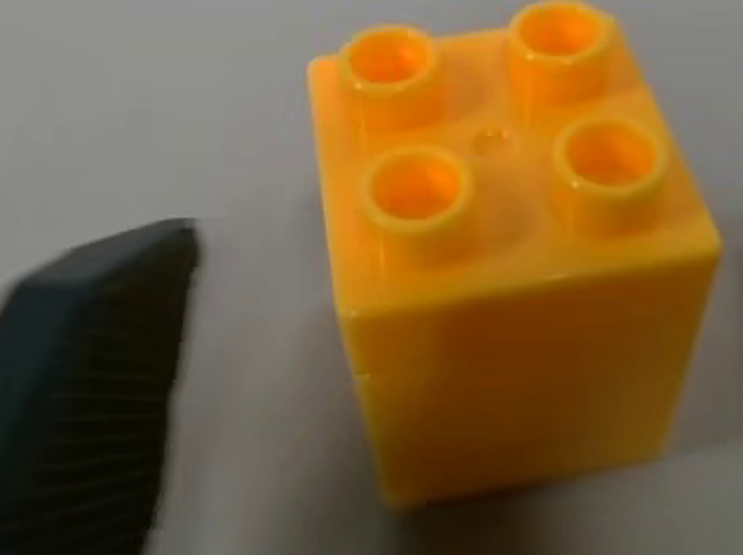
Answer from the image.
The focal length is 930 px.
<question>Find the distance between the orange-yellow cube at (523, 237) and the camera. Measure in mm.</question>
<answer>Around 79 mm.</answer>
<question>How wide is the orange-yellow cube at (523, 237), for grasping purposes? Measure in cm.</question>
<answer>Around 3.2 cm.</answer>
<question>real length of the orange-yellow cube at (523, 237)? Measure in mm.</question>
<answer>Around 48 mm.</answer>
